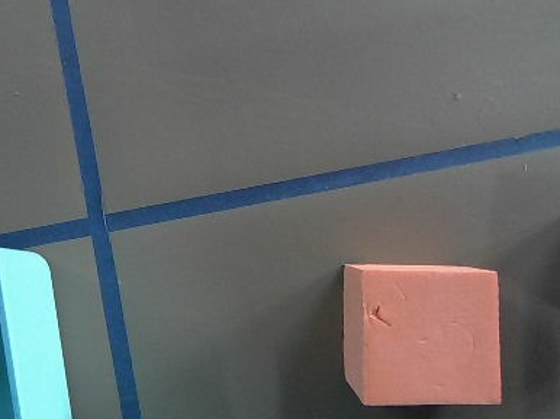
**Question:** Looking at this photo, what's the depth of the spot at pixel (424, 235) (centimeters)?
**Answer:** 37.4 centimetres

**Question:** please estimate depth for the spot at pixel (332, 142)
In centimeters, please.
**Answer:** 37.2 centimetres

**Question:** Range to the spot at pixel (106, 312) (centimeters)?
**Answer:** 36.1 centimetres

**Question:** distance the spot at pixel (269, 241) and the spot at pixel (332, 142)
In centimeters, please.
**Answer:** 6.5 centimetres

**Question:** Estimate the camera's range to the spot at pixel (269, 241). In centimeters, please.
**Answer:** 36.8 centimetres

**Question:** Looking at this photo, what's the depth of the spot at pixel (190, 92) (centimeters)?
**Answer:** 36.7 centimetres

**Question:** Let me know the depth of the spot at pixel (169, 268). In centimeters, please.
**Answer:** 36.4 centimetres

